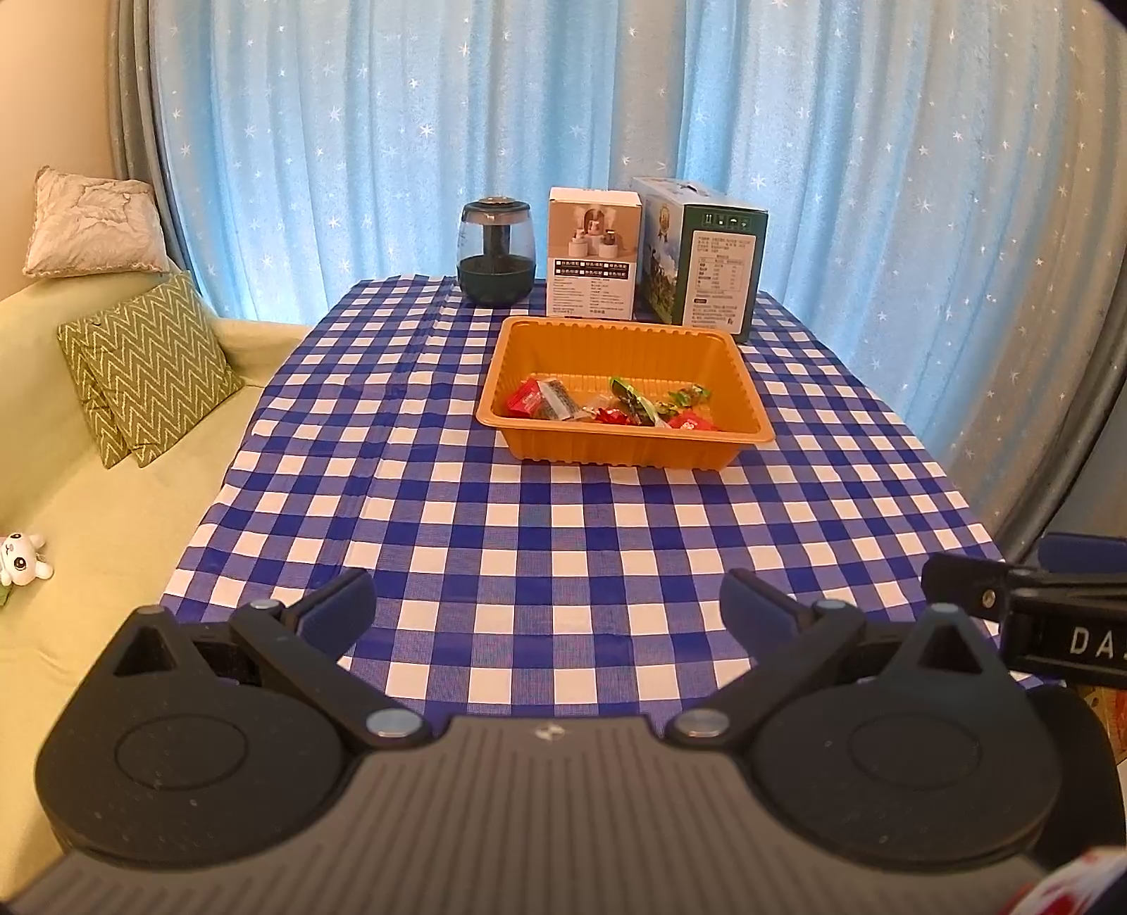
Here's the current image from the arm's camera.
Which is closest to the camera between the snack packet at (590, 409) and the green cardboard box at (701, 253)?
The snack packet.
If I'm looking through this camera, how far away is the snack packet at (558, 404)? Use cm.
55.5 centimeters.
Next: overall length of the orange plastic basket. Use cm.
27.8 centimeters.
